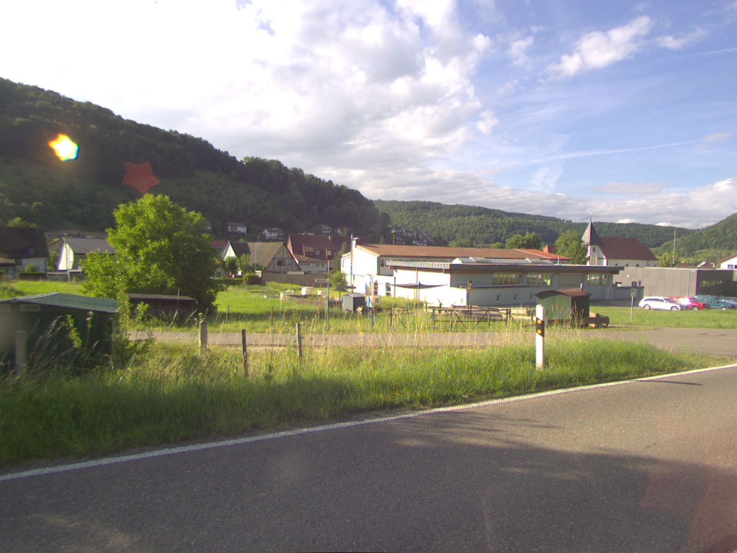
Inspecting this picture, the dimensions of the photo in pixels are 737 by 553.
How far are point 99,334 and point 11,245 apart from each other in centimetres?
8503

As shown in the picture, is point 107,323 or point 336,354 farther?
point 336,354

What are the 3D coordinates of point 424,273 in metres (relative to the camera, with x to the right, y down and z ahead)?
(7.21, -0.37, 59.42)

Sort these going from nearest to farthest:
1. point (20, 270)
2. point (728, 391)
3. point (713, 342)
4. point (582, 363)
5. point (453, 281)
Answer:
point (728, 391) < point (582, 363) < point (713, 342) < point (453, 281) < point (20, 270)

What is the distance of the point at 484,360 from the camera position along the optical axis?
22.8 feet

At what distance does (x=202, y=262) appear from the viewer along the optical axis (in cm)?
3232

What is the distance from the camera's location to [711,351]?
11.2 m

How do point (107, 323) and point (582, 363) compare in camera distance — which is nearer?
point (107, 323)

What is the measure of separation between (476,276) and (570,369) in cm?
5153

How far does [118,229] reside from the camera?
3283cm

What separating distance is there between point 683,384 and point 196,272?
3027cm

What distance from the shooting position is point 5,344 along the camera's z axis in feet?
20.0

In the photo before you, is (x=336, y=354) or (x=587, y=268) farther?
(x=587, y=268)

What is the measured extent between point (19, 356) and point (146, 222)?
30.8m

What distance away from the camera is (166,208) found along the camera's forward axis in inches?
1330

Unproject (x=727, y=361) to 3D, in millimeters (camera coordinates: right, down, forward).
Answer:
(6833, 1565, 9000)

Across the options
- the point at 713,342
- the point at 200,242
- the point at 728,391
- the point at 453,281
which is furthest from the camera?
the point at 453,281

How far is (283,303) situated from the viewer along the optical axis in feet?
128

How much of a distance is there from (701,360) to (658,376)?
265cm

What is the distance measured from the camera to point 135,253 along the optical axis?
32133 mm

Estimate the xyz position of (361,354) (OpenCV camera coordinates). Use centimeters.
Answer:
(-12, 122, 743)

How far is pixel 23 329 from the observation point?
6141 millimetres

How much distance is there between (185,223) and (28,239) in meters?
61.5
